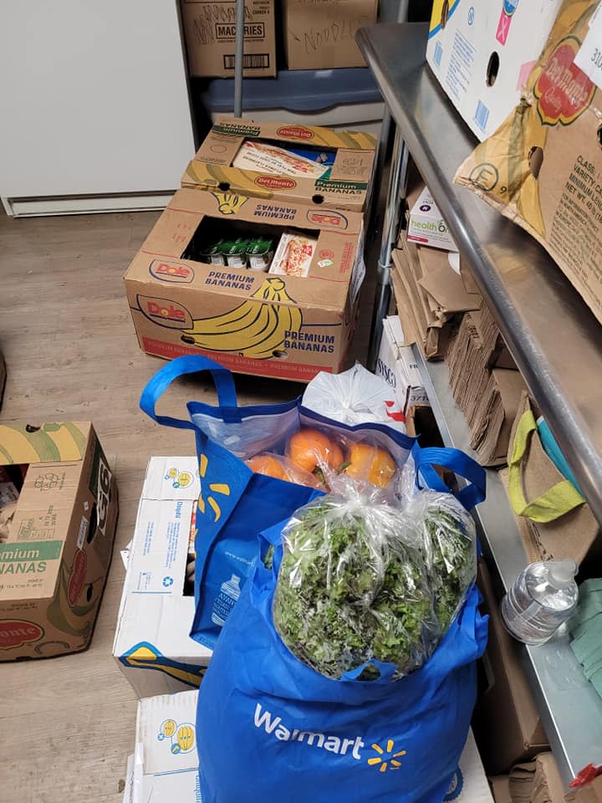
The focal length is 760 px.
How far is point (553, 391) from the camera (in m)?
0.752
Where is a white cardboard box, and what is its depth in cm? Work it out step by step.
Position in the image: (161, 585)
Edges: (155, 693), (166, 458)
Span in pixels = √((166 - 155)² + (693 - 458)²) = 235 px
Real span ≈ 37.0 cm
Distance from the camera = focal length · real span / span in pixels = 760 · 37.0 / 235 = 119.7 cm
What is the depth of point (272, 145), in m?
2.033
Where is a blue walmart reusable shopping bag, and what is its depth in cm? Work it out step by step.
Position in the image: (258, 493)
Edges: (201, 495), (461, 452)
Span in pixels = √((461 - 201)² + (495 - 452)²) = 264 px
Real span ≈ 37.1 cm
Distance from the camera = focal length · real span / span in pixels = 760 · 37.1 / 264 = 106.8 cm
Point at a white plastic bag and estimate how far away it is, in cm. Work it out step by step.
Position in the image: (354, 398)
Edges: (307, 386), (402, 410)
Span in pixels = √((402 - 307)² + (410 - 386)²) = 98 px
Real span ≈ 17.1 cm
Distance from the camera = focal length · real span / span in pixels = 760 · 17.1 / 98 = 132.6 cm
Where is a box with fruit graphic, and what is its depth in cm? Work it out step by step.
Position in the image: (248, 283)
Edges: (126, 275), (357, 292)
Span in pixels = √((357 - 126)² + (292 - 275)²) = 232 px
Real span ≈ 51.0 cm
Distance from the camera = focal length · real span / span in pixels = 760 · 51.0 / 232 = 167.1 cm
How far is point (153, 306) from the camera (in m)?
1.671
